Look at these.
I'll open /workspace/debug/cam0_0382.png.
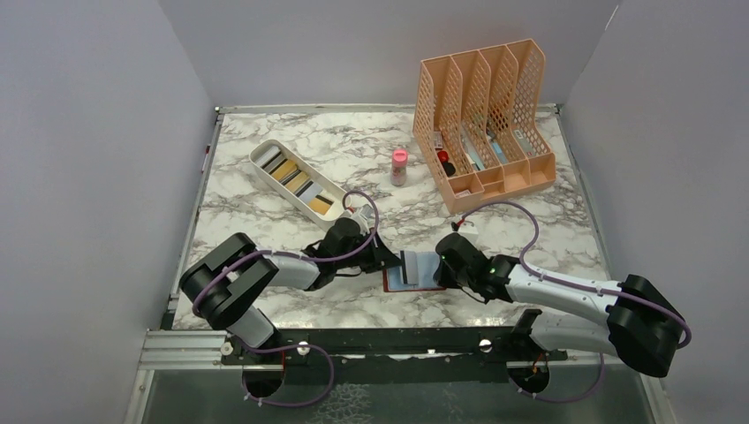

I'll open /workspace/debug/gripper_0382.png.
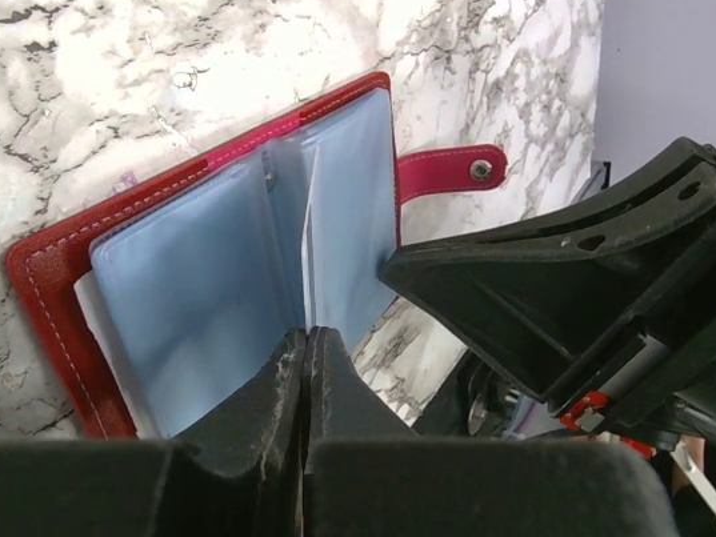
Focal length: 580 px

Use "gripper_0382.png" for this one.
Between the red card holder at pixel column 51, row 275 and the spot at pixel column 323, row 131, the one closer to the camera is the red card holder at pixel column 51, row 275.
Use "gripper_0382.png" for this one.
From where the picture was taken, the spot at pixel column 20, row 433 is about 12.9 cm away.
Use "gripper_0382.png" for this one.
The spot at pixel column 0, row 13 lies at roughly 10.9 cm from the camera.
